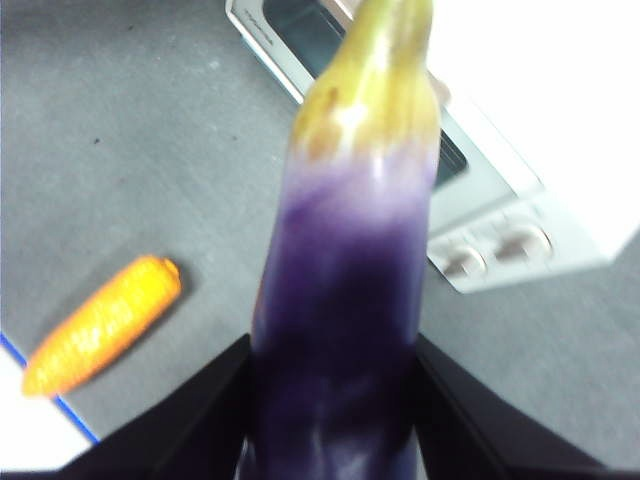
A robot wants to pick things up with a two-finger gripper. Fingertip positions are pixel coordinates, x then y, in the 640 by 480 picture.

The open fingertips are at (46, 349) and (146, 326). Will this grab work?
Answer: No

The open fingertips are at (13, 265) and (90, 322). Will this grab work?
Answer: No

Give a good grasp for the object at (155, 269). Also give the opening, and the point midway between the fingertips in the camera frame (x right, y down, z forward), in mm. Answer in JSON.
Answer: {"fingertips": [[77, 302], [137, 355]], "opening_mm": 62, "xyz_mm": [-171, 70, 351]}

